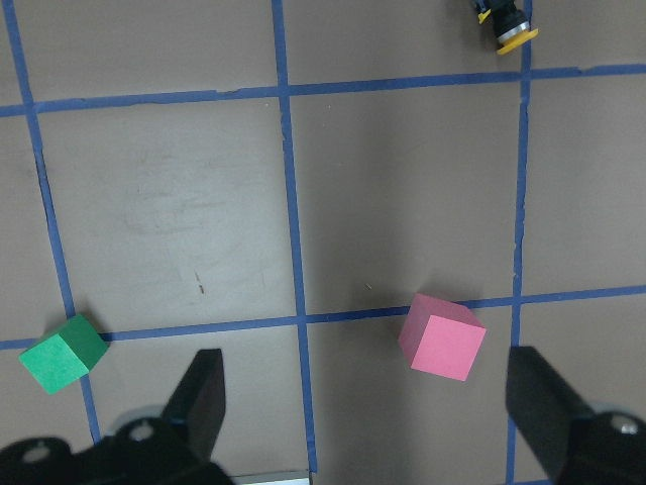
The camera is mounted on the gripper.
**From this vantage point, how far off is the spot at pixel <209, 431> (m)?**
0.129 meters

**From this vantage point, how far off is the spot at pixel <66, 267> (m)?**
0.480 meters

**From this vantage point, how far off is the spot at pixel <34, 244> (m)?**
0.472 meters

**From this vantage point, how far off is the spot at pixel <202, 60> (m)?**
0.441 meters

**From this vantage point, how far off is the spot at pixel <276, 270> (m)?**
0.495 meters

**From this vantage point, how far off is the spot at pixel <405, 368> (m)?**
0.532 meters

